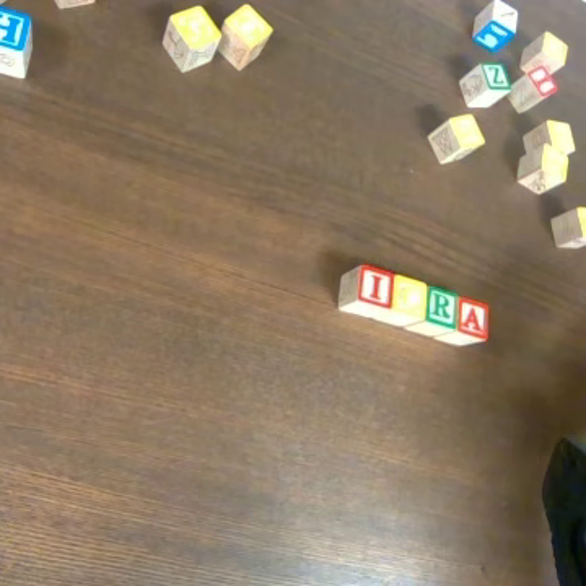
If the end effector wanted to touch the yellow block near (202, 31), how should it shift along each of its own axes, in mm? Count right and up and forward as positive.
(-38, 75, 374)

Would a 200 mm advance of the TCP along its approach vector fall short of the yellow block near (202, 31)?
Yes.

